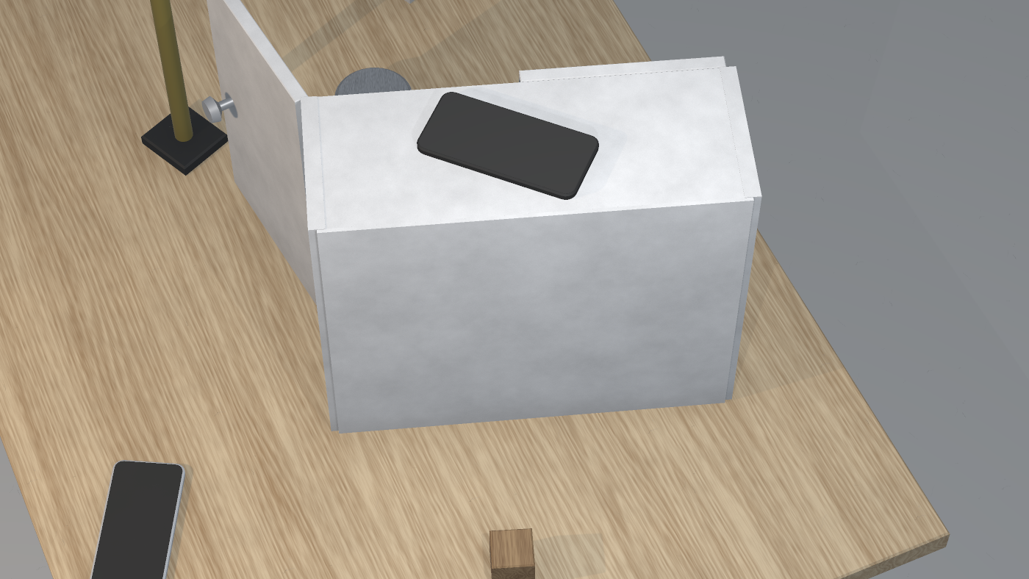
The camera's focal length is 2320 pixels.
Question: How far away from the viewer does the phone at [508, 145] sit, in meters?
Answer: 2.08 metres.

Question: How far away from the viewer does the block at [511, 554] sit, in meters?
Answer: 2.19 metres.

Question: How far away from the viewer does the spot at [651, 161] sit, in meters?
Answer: 2.08 metres.

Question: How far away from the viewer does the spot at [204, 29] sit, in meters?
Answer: 2.62 metres.

